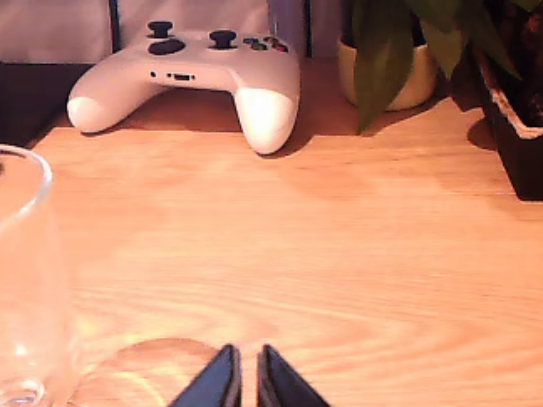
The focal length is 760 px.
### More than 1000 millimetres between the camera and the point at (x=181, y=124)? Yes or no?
No

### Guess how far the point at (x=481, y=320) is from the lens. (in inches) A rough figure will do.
13 inches

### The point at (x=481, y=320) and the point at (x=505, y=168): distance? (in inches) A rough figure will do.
5 inches

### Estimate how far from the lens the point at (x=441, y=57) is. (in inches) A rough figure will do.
19 inches

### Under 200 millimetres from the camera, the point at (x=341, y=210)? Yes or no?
No

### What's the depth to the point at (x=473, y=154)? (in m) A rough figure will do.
0.46 metres

